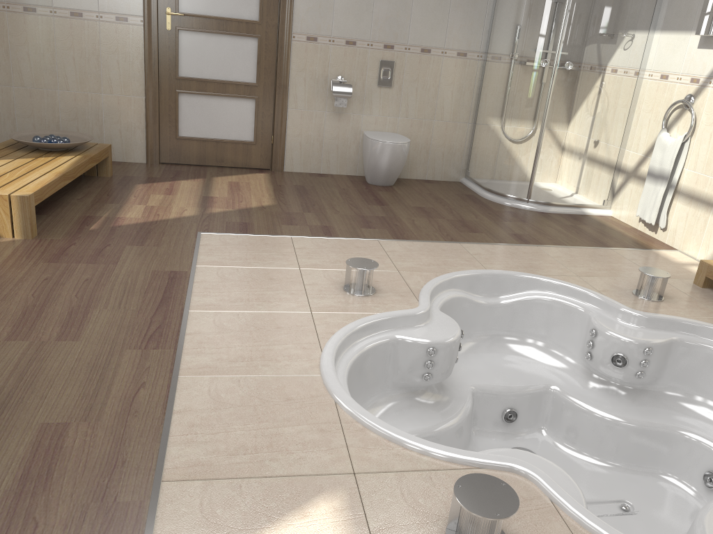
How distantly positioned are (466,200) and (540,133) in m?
0.71

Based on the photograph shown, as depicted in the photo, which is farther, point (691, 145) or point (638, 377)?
point (691, 145)

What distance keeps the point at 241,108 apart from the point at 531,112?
7.21 ft

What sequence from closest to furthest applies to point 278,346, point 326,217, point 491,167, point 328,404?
point 328,404, point 278,346, point 326,217, point 491,167

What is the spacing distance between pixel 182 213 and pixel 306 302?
1.40 meters

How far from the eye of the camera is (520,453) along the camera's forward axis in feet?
6.14

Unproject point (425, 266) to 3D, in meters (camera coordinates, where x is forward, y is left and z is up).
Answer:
(3.22, -0.36, 0.00)

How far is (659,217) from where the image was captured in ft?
13.6

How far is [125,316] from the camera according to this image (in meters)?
2.36

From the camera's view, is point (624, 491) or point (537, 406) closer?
point (624, 491)

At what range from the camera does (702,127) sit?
3.82 metres

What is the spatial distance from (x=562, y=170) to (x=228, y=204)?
95.4 inches

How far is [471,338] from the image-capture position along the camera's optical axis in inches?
126

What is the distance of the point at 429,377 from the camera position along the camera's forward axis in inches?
102

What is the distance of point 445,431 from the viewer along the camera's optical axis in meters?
2.58

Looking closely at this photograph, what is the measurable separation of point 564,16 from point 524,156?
3.21ft

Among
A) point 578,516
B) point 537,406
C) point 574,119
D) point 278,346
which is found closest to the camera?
point 578,516

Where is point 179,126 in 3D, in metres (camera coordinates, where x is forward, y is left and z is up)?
(4.80, 1.38, 1.10)

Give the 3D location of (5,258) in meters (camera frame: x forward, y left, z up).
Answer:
(2.77, 1.57, 0.04)

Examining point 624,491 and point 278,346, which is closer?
point 278,346

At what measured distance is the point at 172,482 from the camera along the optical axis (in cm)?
154

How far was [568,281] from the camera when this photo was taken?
3.23 metres

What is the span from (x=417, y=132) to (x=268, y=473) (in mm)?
3959
